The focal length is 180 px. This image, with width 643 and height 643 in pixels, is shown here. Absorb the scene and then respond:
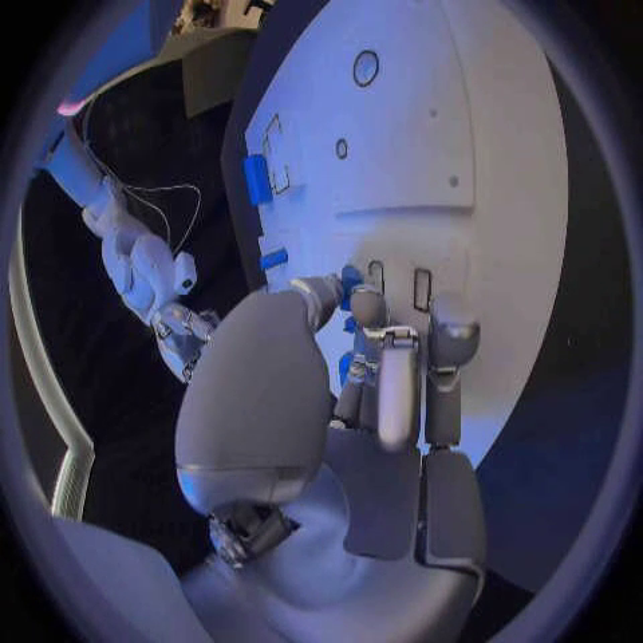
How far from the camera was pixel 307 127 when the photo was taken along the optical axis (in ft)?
0.423

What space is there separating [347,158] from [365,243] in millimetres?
53

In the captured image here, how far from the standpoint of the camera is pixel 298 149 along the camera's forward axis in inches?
5.73

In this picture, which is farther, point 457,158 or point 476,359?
point 476,359

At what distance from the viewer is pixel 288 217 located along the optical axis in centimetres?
21.7

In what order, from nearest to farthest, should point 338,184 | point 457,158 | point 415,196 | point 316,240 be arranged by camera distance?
point 457,158
point 415,196
point 338,184
point 316,240

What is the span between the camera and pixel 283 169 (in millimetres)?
162

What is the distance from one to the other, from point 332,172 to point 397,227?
66 mm

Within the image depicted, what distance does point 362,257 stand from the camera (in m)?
0.139

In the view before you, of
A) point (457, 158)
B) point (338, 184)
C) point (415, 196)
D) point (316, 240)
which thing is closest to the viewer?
point (457, 158)

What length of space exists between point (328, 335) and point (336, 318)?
0.126 ft

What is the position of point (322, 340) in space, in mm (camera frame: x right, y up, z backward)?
(-3, -23, -269)

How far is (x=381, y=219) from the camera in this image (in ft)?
0.378

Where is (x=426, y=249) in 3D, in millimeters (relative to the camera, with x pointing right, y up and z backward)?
(61, 34, -95)

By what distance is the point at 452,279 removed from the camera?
0.088 metres

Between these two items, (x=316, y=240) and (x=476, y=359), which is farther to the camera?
(x=316, y=240)

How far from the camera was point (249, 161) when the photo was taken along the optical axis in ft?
0.666

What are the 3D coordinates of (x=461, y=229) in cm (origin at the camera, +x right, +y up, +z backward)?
(7.3, 3.9, -7.6)

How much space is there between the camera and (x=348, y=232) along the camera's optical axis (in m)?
0.144

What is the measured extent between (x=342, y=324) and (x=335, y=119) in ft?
0.532

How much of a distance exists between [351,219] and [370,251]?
0.027 metres

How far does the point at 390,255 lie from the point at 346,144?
73mm

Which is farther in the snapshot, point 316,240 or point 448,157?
point 316,240
